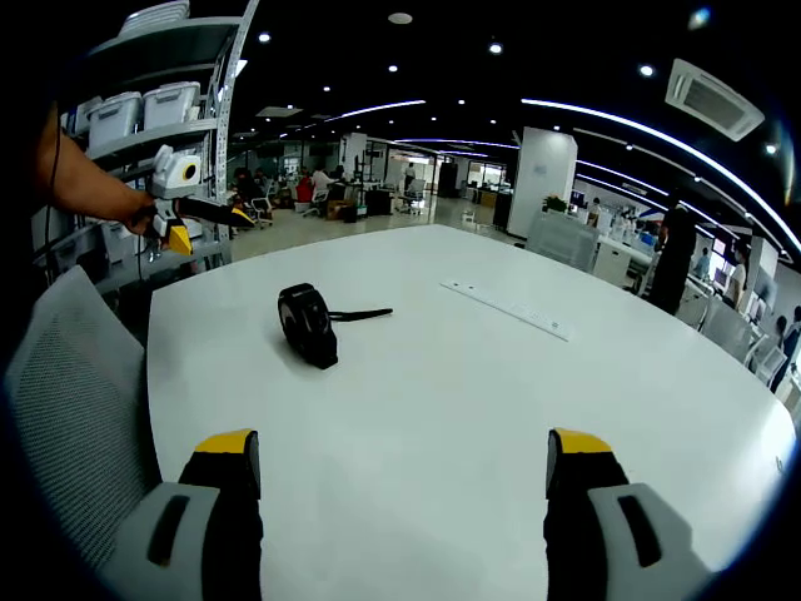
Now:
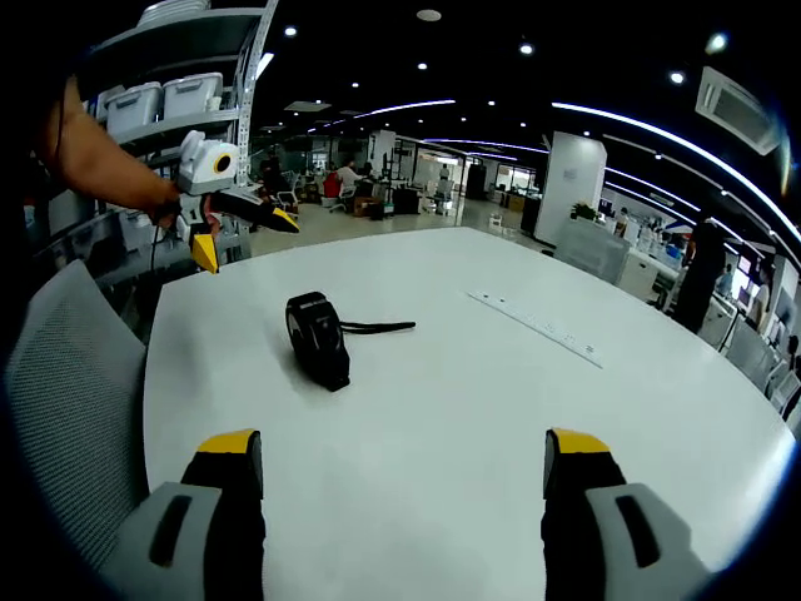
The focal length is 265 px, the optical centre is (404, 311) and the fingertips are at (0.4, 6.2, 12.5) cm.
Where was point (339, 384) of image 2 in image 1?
[329, 362]
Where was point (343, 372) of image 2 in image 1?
[332, 351]
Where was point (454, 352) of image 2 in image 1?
[432, 334]
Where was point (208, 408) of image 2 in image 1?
[210, 394]
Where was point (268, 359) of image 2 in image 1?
[261, 346]
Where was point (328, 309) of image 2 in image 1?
[317, 297]
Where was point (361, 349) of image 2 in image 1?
[346, 335]
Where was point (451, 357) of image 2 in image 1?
[429, 338]
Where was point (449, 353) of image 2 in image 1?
[427, 335]
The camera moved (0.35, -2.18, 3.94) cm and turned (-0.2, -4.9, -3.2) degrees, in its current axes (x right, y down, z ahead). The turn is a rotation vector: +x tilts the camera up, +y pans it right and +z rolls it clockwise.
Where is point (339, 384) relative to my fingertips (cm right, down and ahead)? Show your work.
Same point in image 1: (329, 362)
Lens distortion: small
With the camera's turn undone = (329, 362) rotated by (0.2, 4.9, 3.2) degrees = (350, 356)
Parallax in y = 356 - 384 = -28 px
Pixels from centre = 356 - 311 = 45 px
Depth = (focal length * move down - pixels from centre * move ahead) / parallax = (265 * (-2.18) - 45 * 3.94) / (-28) = (-577.7 - 177.3) / (-28) = -755 / (-28) = 27.0 cm
Right of the camera ~ -7.0 cm
Down from the camera ~ 7.9 cm
From the fingertips = (right, down, depth) - fingertips = (-7.0, 7.9, 27.0) - (0.4, 6.2, 12.5) = (-7.4, 1.7, 14.5) cm
If I closed now, would that point be between the fingertips? no
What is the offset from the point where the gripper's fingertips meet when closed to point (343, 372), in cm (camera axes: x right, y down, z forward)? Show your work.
Same point in image 1: (332, 351)
Lens distortion: small
With the camera's turn undone = (332, 351) rotated by (0.2, 4.9, 3.2) degrees = (354, 346)
Parallax in y = 346 - 372 = -26 px
Pixels from centre = 346 - 311 = 35 px
Depth = (focal length * move down - pixels from centre * move ahead) / parallax = (265 * (-2.18) - 35 * 3.94) / (-26) = (-577.7 - 137.9) / (-26) = -715.6 / (-26) = 27.5 cm
Right of the camera ~ -6.6 cm
Down from the camera ~ 6.6 cm
From the fingertips = (right, down, depth) - fingertips = (-6.6, 6.6, 27.5) - (0.4, 6.2, 12.5) = (-7.0, 0.4, 15.0) cm
If I closed now, would that point be between the fingertips? no
